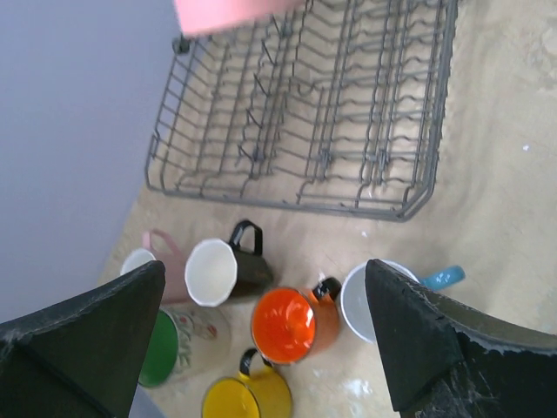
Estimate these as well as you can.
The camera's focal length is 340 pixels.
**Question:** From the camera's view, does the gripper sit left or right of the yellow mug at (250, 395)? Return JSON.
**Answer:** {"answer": "right"}

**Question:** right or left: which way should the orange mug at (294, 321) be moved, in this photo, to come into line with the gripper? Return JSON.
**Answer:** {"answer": "left"}

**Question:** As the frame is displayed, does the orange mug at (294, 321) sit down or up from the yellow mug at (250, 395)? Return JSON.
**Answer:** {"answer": "up"}

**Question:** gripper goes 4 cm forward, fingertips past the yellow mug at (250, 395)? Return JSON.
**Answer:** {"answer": true}

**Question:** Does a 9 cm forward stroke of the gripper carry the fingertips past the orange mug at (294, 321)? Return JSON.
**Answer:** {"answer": false}

